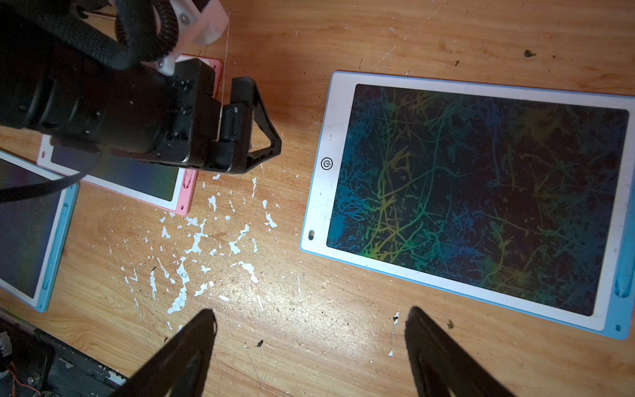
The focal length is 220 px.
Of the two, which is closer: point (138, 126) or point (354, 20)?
point (138, 126)

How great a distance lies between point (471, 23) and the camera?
8.66 inches

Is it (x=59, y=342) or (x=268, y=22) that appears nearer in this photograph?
(x=268, y=22)

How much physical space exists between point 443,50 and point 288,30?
6.83 inches

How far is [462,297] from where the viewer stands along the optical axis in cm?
21.0

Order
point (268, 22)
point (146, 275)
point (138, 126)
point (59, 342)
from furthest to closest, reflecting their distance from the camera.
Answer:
point (59, 342)
point (146, 275)
point (268, 22)
point (138, 126)

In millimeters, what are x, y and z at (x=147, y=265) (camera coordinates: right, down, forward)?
(-221, 89, 297)

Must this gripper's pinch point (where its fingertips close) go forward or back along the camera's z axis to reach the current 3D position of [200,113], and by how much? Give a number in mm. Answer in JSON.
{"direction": "forward", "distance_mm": 57}

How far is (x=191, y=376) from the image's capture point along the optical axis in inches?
3.16

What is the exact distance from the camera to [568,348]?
0.190 m

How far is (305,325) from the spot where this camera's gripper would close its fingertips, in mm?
170

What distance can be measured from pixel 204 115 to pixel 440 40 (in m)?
0.237

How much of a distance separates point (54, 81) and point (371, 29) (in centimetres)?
26.2

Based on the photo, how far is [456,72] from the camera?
0.727 ft

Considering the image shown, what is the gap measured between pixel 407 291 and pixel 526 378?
11.5 centimetres

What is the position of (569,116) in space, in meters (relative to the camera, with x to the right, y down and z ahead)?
(0.228, -0.064, 0.196)

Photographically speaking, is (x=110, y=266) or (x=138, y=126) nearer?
(x=138, y=126)

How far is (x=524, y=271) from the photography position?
0.653ft

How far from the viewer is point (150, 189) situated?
0.300 m

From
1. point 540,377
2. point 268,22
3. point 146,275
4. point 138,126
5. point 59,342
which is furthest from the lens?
point 59,342

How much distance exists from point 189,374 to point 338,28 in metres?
0.301

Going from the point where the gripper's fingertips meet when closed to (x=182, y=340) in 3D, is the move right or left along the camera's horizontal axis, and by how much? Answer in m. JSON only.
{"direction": "left", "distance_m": 0.044}

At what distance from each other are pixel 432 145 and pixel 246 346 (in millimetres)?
290

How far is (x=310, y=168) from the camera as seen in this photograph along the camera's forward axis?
0.824 ft

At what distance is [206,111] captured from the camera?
157mm

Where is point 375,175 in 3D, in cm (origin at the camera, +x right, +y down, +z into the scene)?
(6.7, -1.8, 23.1)

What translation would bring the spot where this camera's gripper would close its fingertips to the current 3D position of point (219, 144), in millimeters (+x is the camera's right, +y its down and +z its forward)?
(-66, -84, 62)
